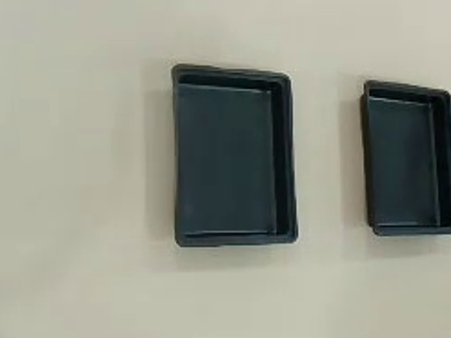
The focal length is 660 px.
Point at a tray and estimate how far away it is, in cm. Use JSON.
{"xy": [231, 115], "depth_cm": 71.5}
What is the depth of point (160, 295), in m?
0.673
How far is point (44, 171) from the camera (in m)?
0.614
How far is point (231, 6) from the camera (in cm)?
71.7
